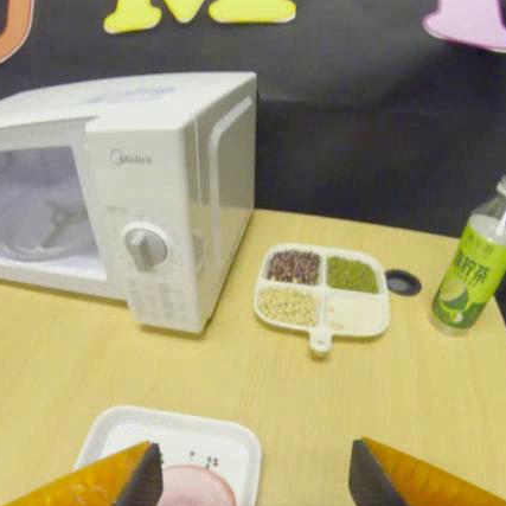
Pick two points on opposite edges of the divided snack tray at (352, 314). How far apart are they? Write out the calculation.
Actual size ≈ 16.7 cm
Opposite edges: (255, 290), (388, 309)
Size in pixels = √((388 - 255)² + (309 - 290)²) = 134 px
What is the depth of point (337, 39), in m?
0.437
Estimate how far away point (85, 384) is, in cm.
36.1
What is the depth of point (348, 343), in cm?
40.7
